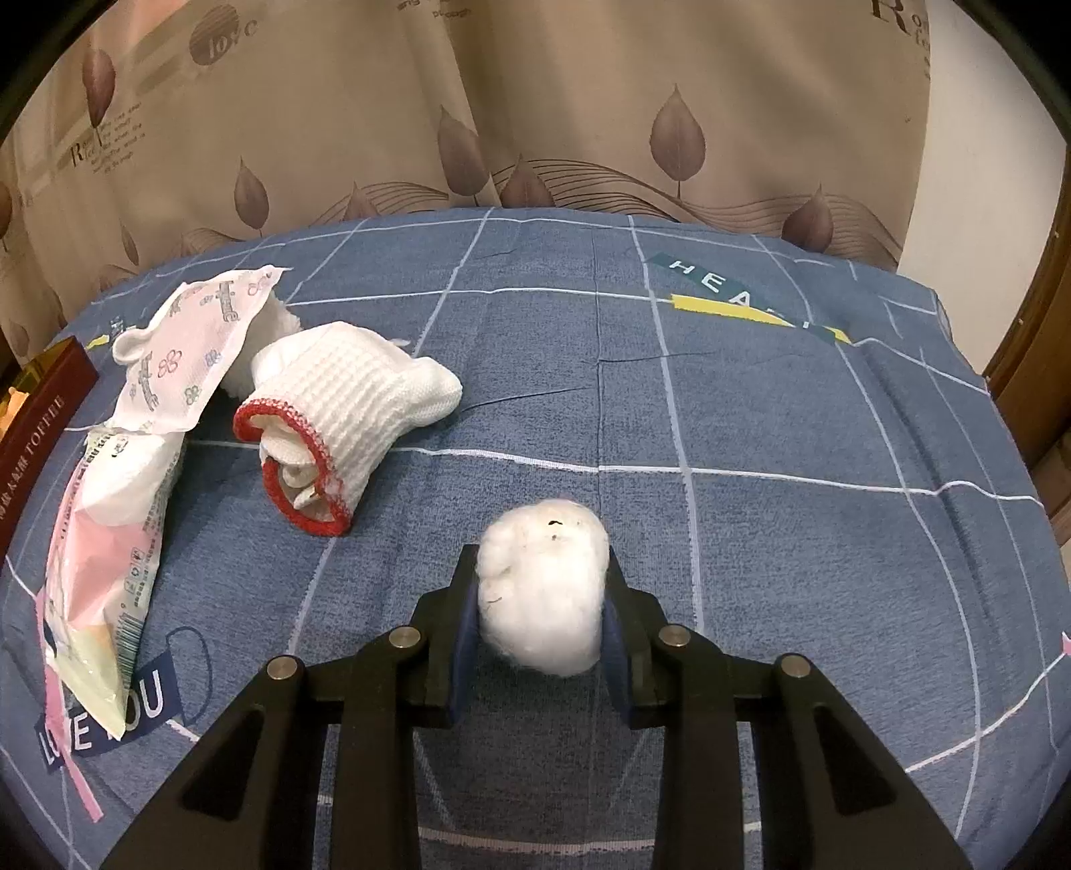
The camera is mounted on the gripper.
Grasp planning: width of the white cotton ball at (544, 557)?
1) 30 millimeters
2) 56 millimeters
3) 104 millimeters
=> 1
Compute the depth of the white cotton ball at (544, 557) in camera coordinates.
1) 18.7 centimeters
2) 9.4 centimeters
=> 2
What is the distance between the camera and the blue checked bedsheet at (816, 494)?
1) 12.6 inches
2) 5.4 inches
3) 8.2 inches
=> 2
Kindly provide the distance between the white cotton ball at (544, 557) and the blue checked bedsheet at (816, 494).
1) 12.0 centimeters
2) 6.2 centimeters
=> 1
